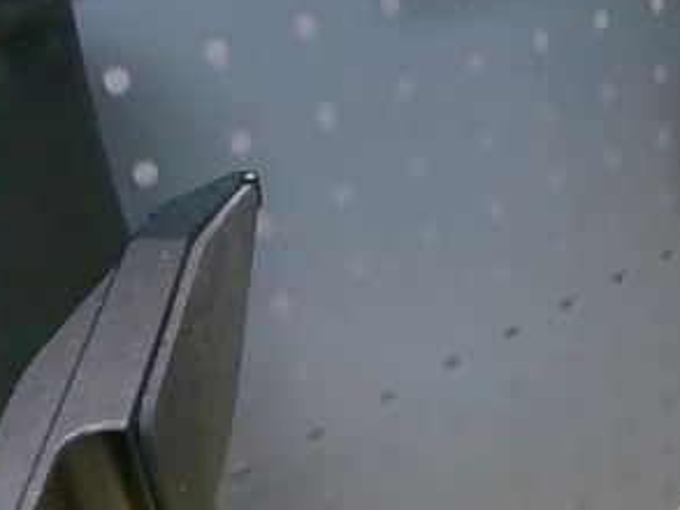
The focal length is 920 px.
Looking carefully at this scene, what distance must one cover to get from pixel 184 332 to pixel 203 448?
0.047 feet

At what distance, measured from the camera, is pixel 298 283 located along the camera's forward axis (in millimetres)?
254

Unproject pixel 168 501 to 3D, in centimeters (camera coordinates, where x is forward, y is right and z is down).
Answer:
(9.0, -1.5, 2.3)

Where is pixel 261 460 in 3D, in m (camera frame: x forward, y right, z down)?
(0.272, -0.021, 0.058)

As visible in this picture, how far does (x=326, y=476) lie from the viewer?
0.286 m

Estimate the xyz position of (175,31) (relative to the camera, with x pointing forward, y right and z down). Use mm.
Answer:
(214, -37, -51)

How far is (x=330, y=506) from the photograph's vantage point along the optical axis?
29.2 cm

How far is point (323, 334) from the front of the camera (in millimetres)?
265

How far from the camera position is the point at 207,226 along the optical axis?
0.108 m

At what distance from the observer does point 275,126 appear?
23.3cm

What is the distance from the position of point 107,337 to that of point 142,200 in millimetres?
138

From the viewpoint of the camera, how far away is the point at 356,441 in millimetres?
287

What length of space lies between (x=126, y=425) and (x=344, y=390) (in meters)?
0.197

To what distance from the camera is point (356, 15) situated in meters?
0.233

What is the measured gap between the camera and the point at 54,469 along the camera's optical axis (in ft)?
0.261
